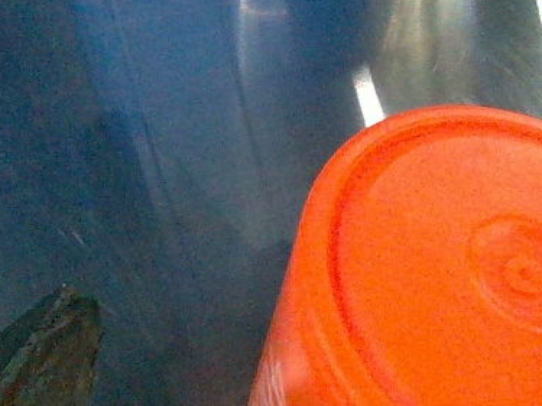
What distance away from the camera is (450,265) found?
65mm

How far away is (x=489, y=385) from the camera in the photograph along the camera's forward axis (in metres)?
0.059

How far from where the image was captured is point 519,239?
0.220 ft

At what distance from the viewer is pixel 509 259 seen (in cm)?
6.6

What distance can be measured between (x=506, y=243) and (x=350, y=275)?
1.9 centimetres

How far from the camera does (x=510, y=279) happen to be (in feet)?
0.213

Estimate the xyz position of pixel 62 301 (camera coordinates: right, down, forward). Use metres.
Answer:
(-0.032, 0.015, 0.090)

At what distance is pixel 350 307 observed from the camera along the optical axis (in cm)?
6.2

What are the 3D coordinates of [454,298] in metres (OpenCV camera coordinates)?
(0.020, 0.010, 0.063)

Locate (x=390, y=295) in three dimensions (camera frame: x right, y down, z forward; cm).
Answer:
(1.3, 1.0, 6.3)

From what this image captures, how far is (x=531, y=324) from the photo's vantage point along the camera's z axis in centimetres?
6.3

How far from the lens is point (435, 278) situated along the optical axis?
0.064 meters

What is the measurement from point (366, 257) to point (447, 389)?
0.052 ft

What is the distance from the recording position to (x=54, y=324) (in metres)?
0.085
